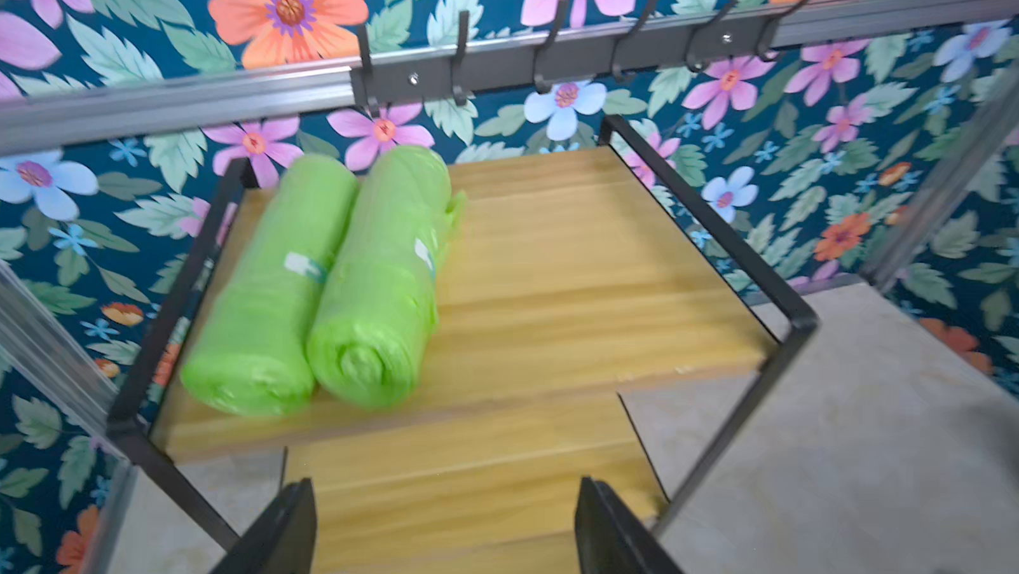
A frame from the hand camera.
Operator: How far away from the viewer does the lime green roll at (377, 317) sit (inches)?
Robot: approx. 6.4 inches
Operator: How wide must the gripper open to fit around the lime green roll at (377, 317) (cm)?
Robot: approx. 4.4 centimetres
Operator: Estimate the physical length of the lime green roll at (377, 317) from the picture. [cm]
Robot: approx. 13.9 centimetres
